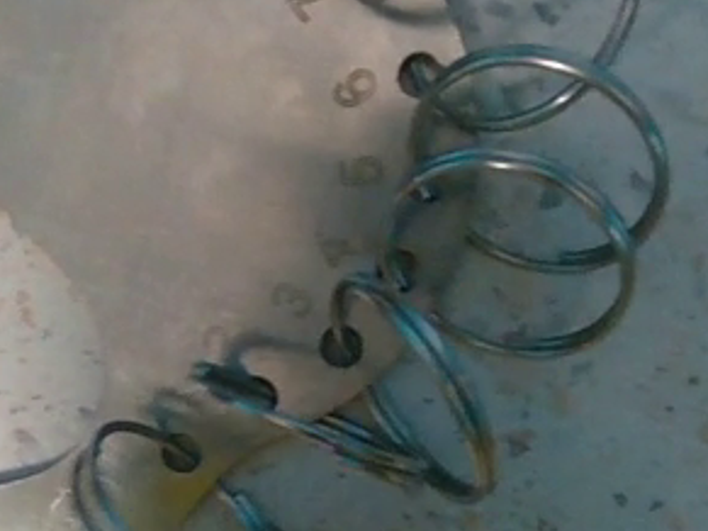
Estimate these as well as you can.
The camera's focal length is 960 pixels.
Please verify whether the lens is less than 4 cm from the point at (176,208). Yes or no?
No
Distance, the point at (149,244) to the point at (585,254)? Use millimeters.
42 mm
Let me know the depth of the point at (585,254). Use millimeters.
92 mm
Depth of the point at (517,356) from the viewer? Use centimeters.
9.3 cm
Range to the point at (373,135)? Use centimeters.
9.3 cm
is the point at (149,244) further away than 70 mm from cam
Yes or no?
Yes
